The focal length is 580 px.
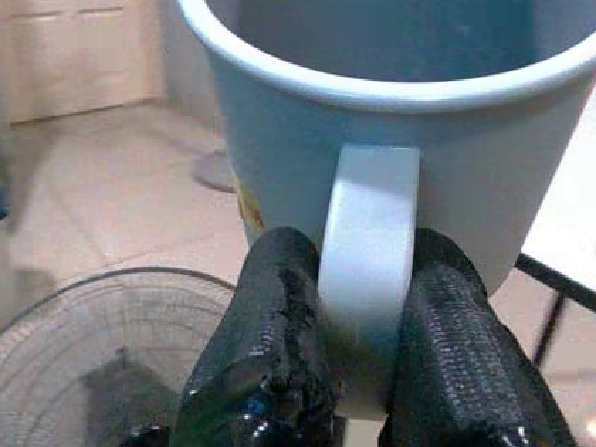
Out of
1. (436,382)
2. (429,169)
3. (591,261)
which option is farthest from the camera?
(591,261)

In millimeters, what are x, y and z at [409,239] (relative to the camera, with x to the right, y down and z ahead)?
(15, 2, 76)

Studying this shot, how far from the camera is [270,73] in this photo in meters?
0.082

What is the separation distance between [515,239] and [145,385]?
62.9 centimetres

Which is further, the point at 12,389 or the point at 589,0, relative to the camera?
the point at 12,389

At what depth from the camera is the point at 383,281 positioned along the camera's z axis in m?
0.074

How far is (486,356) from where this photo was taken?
6.2cm

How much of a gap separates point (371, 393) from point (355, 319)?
13mm

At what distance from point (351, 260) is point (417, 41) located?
0.092 meters

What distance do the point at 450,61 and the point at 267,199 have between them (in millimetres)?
68

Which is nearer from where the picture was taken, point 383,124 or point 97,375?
point 383,124

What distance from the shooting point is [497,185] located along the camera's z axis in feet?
0.313

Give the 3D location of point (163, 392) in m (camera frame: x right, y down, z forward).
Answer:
(-0.157, 0.199, 0.683)

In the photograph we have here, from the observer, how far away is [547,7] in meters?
0.115

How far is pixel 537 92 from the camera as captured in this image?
77 mm

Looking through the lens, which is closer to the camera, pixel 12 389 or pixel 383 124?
pixel 383 124

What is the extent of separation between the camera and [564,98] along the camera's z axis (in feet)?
0.273

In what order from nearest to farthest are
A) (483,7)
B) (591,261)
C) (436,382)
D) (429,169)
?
(436,382) → (429,169) → (483,7) → (591,261)

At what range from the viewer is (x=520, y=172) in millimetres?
96

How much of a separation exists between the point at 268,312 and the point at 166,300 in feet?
2.043

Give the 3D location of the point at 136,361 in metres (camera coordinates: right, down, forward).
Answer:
(-0.188, 0.161, 0.679)

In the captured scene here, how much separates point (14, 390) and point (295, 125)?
0.634 meters

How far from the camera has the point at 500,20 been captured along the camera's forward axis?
5.08 inches
